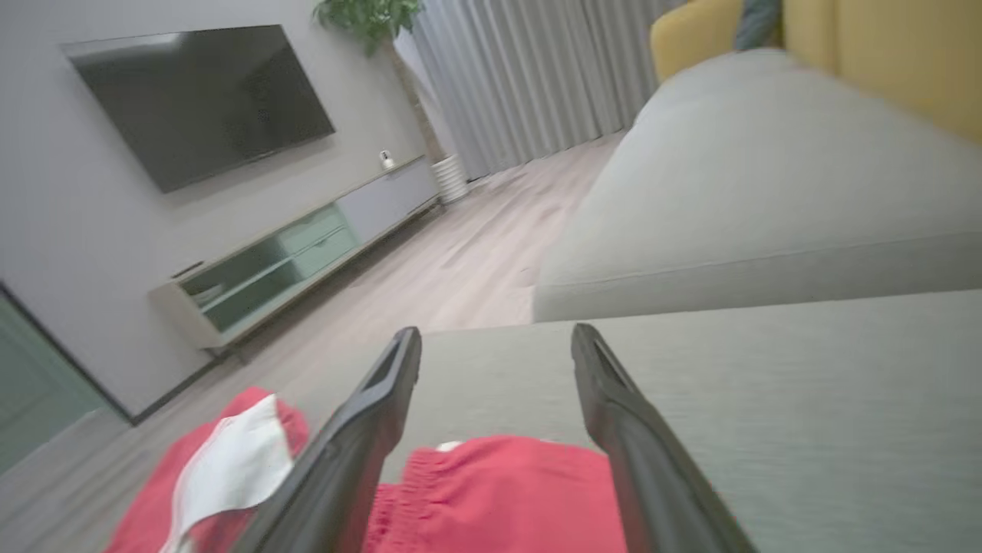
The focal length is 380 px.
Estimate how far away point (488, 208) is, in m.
2.698
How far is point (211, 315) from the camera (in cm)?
184.0
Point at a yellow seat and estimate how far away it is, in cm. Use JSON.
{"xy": [882, 47], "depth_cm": 70.3}
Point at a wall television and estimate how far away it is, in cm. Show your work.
Position in the image: (199, 99)
Edge pixels: (178, 33), (227, 170)
Size in pixels = √((227 − 178)² + (170 − 33)²) = 145 px
Physical size ≈ 73.8 cm
Depth = focal length × physical size / size in pixels = 380 × 73.8 / 145 = 193.4 cm
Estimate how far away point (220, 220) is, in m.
2.105
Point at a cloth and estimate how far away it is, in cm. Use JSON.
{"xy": [499, 491], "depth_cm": 16.7}
